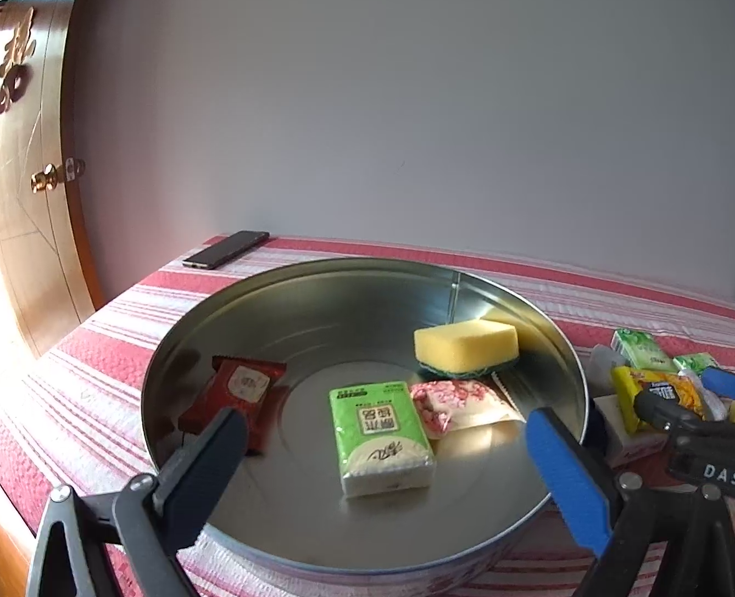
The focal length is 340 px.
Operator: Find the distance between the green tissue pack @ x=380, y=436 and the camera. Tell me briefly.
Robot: 171 millimetres from the camera.
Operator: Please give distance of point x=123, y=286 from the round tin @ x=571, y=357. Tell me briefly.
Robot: I get 1017 millimetres.
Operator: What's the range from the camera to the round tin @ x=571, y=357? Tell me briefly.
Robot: 176 millimetres from the camera.
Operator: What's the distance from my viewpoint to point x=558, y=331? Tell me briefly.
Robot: I'd say 196 millimetres.
